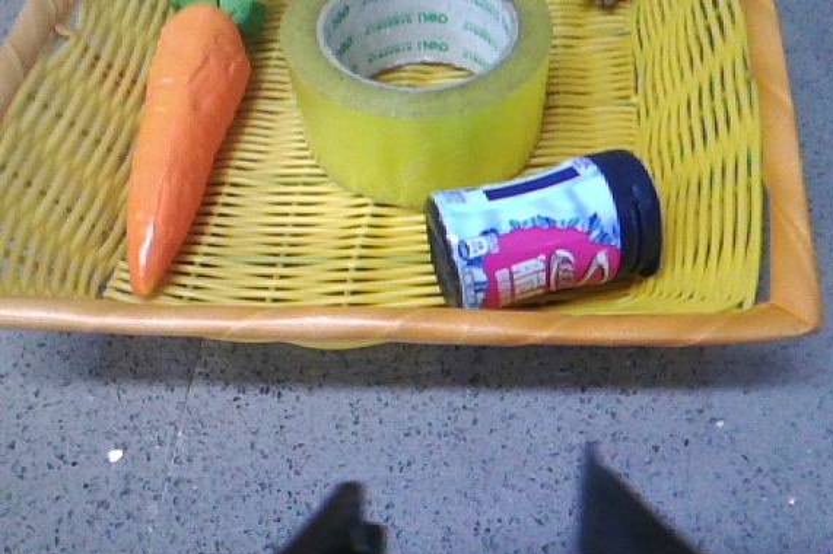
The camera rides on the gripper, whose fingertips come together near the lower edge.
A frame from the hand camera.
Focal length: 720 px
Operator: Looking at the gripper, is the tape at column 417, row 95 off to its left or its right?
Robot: It's left for the tape at column 417, row 95.
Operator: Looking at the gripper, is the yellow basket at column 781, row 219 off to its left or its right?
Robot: It's right for the yellow basket at column 781, row 219.
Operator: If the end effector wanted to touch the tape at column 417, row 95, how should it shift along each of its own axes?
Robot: The TCP reaches the tape at column 417, row 95 after a tool-frame translation of 2.1 cm left, 5.9 cm up and 18.8 cm forward.
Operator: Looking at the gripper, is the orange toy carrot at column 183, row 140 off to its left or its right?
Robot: It's left for the orange toy carrot at column 183, row 140.
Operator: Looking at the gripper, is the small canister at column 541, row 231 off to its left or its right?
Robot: It's right for the small canister at column 541, row 231.
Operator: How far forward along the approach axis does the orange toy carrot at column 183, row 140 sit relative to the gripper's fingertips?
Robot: Something like 20.5 cm.
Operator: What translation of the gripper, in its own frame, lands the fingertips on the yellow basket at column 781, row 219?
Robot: You'd move 9.9 cm right, 2.3 cm up and 13.5 cm forward.
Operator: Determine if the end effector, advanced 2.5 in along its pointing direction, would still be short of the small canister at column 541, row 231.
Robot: Yes
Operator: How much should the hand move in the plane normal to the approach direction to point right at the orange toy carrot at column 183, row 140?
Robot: Shift 11.8 cm left and 4.1 cm up.
